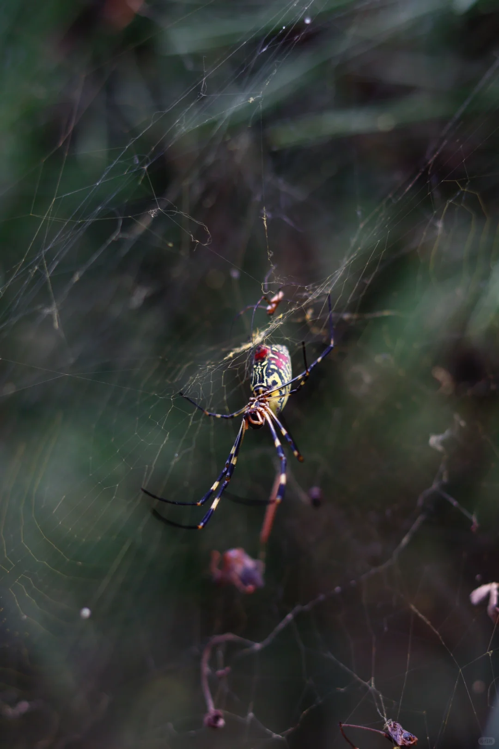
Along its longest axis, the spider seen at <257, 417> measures 7 cm.
